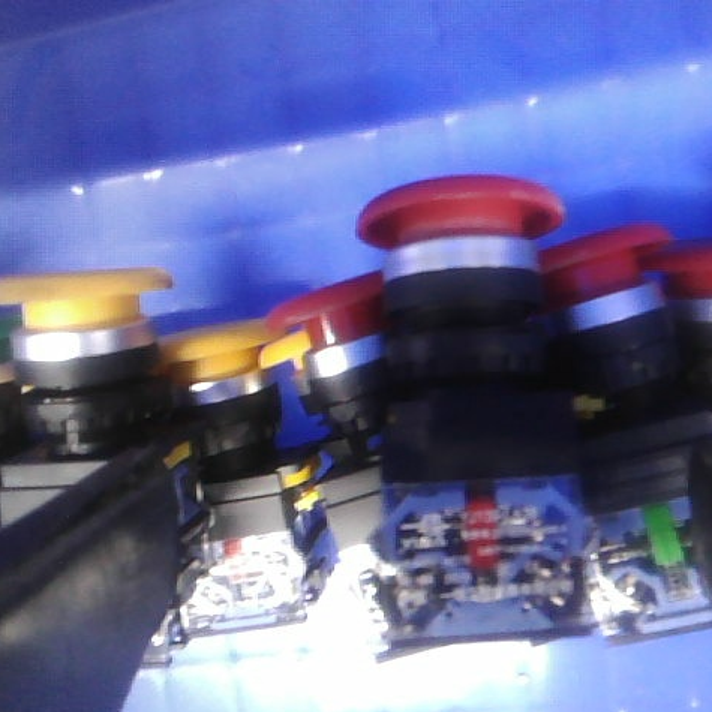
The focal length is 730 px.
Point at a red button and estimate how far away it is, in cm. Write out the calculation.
Location: (450, 206)
Edge pixels: (360, 216), (561, 201)
Span in the image = sqrt((561 - 360)^2 + (216 - 201)^2) = 202 px
Real span: about 3.6 cm
Distance from the camera = focal length * real span / span in the image = 730 * 3.6 / 202 = 13.0 cm
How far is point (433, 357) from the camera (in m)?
0.12
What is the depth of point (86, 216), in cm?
21.8
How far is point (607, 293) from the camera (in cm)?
14.5
